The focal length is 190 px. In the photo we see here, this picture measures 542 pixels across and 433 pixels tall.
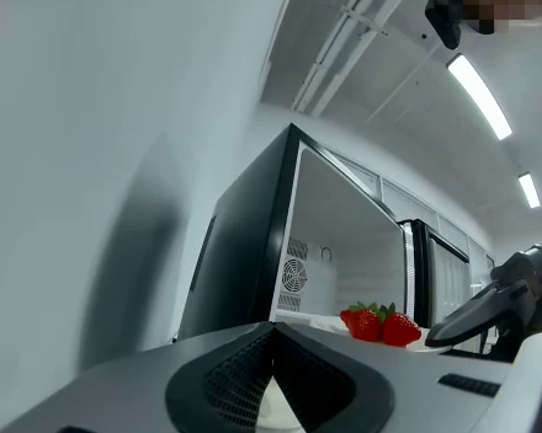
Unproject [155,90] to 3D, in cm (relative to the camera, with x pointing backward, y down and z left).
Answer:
(-17.3, -14.7, 13.0)

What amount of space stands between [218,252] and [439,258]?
0.573 m

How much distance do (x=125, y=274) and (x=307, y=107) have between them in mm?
2032

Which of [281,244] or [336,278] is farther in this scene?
[336,278]

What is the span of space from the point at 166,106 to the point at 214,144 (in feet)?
1.162

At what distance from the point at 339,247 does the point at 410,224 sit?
22.1 cm

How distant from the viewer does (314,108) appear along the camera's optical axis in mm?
1724

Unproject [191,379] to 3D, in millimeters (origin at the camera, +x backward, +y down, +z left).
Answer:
(-48, 57, 28)

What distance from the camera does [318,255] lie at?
0.526 metres

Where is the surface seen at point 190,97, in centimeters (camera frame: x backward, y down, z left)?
(-26.9, -19.8, 13.2)

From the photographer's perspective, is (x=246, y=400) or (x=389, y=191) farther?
(x=389, y=191)

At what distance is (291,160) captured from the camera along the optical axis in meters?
0.246

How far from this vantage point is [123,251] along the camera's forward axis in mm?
205

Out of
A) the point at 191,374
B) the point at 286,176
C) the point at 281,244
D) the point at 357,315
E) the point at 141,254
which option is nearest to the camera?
the point at 191,374

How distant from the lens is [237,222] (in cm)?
29.3

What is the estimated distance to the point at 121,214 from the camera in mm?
186

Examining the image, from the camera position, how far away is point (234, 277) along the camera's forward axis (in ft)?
0.714

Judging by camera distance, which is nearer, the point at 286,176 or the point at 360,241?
the point at 286,176

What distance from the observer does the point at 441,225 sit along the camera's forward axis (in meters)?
1.962

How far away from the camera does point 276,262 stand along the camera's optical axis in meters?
0.188

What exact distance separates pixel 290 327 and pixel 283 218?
0.430 feet

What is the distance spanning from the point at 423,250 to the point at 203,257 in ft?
1.730

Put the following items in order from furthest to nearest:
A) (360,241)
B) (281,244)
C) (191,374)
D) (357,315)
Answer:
(360,241)
(281,244)
(357,315)
(191,374)
